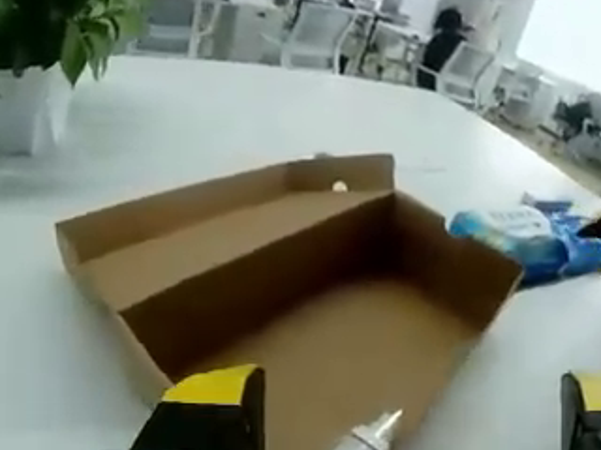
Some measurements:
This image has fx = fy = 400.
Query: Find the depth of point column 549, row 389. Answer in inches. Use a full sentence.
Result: From where the picture was taken, point column 549, row 389 is about 11.8 in away.
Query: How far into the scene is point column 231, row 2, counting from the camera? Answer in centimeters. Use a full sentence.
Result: The z-distance from the camera to point column 231, row 2 is 273.4 cm.
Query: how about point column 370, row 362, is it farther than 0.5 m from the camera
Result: no
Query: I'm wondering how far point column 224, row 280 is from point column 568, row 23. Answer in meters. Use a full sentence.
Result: Point column 224, row 280 lies at a distance from point column 568, row 23 of about 6.087 m.
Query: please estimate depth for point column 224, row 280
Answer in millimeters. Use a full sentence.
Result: The camera is separated from point column 224, row 280 by 265 mm.
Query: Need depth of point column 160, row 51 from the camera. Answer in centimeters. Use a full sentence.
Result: Measured from the camera, point column 160, row 51 is 234.0 cm away.
